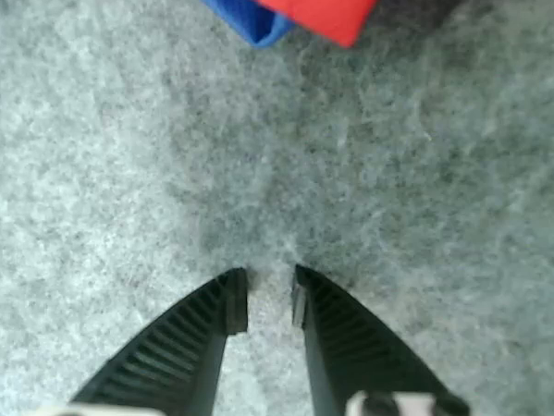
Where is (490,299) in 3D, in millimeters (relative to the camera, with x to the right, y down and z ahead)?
(70, 30, 141)

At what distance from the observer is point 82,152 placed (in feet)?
0.44

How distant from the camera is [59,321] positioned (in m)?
0.16

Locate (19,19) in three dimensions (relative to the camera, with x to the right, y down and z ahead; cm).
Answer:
(-7.4, -5.4, 12.0)

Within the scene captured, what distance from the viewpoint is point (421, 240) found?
13.6cm

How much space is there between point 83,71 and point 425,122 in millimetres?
101

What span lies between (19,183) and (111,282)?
4.6 centimetres

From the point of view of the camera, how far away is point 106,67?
0.406 ft

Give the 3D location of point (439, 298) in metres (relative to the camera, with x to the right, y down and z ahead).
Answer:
(0.054, 0.030, 0.143)

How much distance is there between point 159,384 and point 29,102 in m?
0.10

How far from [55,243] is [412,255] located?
0.404ft

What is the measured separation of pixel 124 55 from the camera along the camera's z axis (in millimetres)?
123

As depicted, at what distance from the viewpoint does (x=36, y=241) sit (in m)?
0.15

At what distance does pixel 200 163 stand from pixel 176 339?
0.06 metres

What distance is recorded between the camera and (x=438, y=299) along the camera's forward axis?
0.14m

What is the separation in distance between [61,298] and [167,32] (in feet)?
0.34

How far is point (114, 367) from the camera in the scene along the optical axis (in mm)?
90

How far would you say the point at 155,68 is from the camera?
12.4cm
